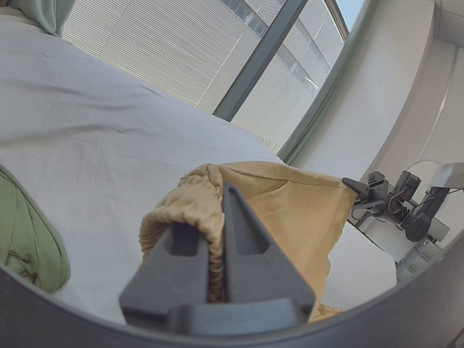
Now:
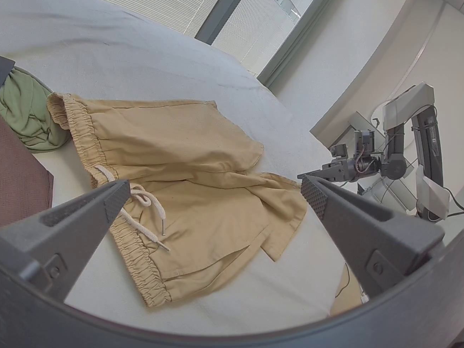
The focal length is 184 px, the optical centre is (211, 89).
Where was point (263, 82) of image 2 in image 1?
[283, 158]
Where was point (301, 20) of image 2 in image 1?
[320, 92]
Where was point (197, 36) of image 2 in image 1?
[217, 111]
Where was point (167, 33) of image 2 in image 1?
[185, 112]
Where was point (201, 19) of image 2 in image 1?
[220, 95]
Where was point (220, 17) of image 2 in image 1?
[240, 94]
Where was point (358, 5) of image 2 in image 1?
[376, 69]
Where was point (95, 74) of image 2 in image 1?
[101, 179]
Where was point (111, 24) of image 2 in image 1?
[127, 103]
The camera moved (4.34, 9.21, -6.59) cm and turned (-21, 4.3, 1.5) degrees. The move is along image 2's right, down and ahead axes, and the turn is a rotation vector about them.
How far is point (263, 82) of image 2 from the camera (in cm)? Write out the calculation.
In image 1: (283, 158)
Lens distortion: too large to triangulate
Depth ≈ 217.4 cm
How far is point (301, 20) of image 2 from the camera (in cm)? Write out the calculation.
In image 1: (320, 92)
Lens distortion: too large to triangulate
Depth ≈ 189.1 cm
